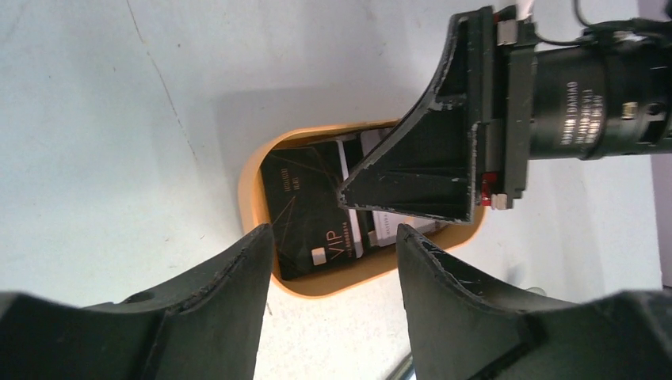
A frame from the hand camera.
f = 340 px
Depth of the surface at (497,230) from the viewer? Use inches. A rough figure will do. Approximately 14 inches.
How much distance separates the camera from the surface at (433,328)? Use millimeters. About 89 millimeters.
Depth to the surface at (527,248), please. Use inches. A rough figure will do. 15 inches, roughly.
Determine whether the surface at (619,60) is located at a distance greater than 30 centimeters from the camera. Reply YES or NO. NO
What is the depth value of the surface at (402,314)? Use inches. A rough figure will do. 11 inches.
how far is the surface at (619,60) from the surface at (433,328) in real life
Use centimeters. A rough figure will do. ~15 centimeters
